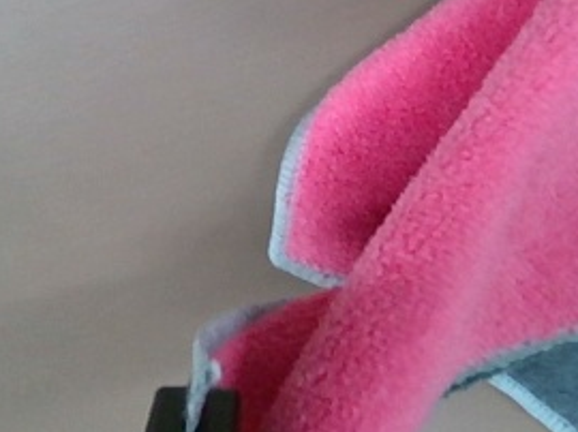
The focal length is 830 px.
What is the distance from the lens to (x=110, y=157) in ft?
0.777

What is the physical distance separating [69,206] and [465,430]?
140mm

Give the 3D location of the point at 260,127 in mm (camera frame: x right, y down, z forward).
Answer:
(-8, -25, 231)

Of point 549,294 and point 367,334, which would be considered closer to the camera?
point 367,334

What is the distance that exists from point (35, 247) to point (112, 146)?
0.138 ft

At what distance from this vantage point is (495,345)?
0.623 ft

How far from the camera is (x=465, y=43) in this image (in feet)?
0.682

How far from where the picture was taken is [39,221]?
24.7cm

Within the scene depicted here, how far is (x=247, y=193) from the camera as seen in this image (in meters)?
0.239

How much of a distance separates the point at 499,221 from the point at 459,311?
2.4 centimetres

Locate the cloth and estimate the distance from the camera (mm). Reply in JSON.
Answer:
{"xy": [572, 199], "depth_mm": 196}

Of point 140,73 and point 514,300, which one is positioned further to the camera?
point 140,73

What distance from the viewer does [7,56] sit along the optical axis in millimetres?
227

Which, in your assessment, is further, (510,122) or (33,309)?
(33,309)

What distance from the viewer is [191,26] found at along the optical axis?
0.221 meters

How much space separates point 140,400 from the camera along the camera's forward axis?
0.270m

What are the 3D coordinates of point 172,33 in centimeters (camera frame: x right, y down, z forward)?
(-3.2, -5.0, 22.2)

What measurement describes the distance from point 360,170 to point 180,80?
0.056 meters
